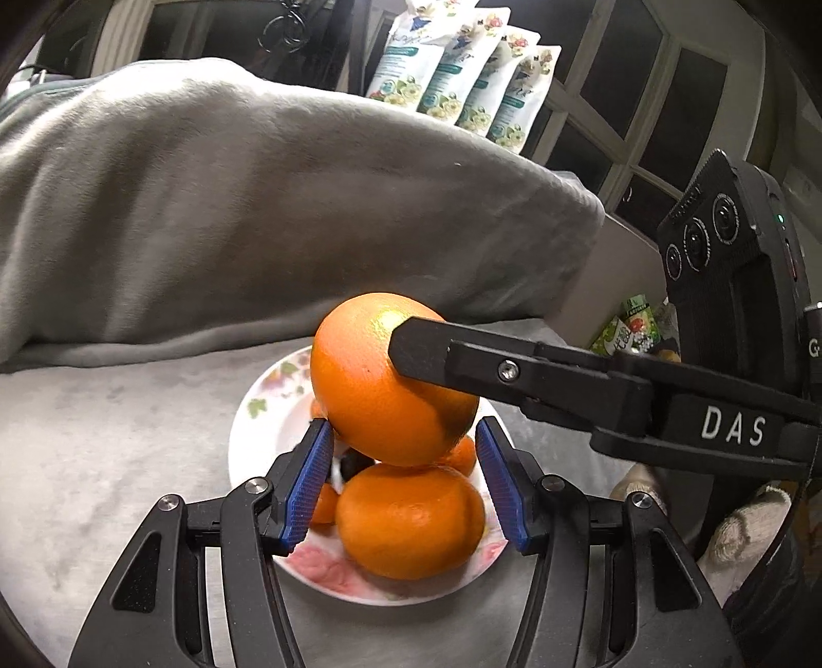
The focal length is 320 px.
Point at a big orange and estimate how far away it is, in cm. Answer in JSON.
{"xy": [398, 421], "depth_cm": 10.1}
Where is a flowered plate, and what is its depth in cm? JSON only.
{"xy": [272, 418], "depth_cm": 17.3}
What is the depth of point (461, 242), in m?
0.275
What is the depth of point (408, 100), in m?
0.307
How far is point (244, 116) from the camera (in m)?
0.126
